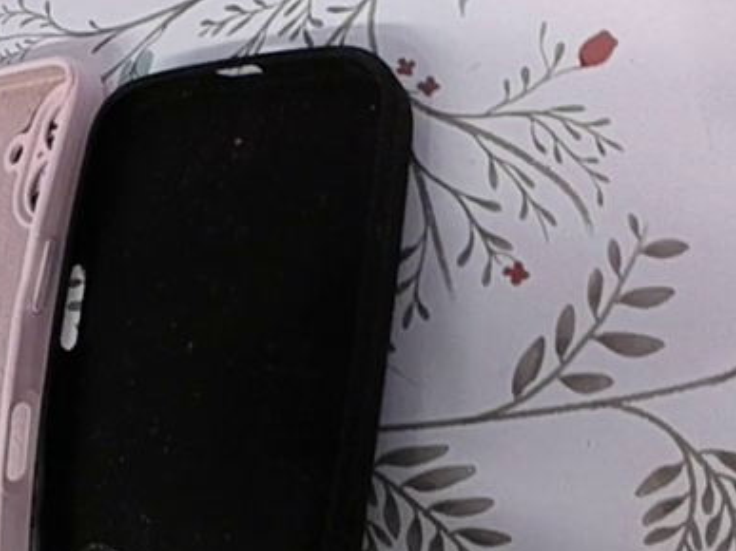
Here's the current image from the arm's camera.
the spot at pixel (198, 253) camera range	12.8 centimetres.
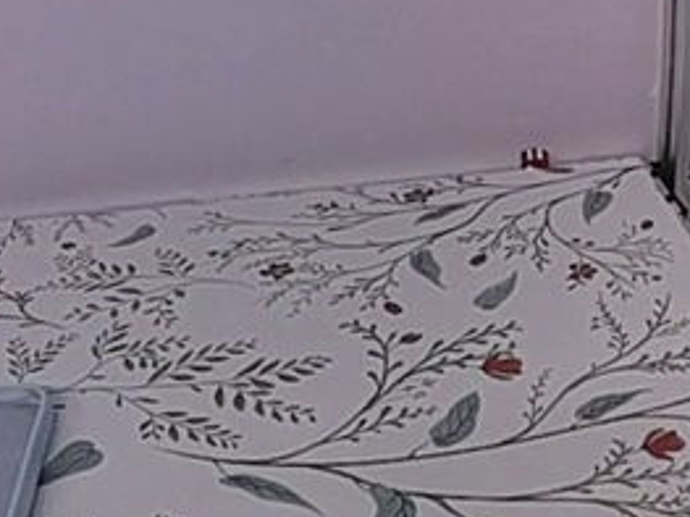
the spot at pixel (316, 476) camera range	31.2 centimetres.
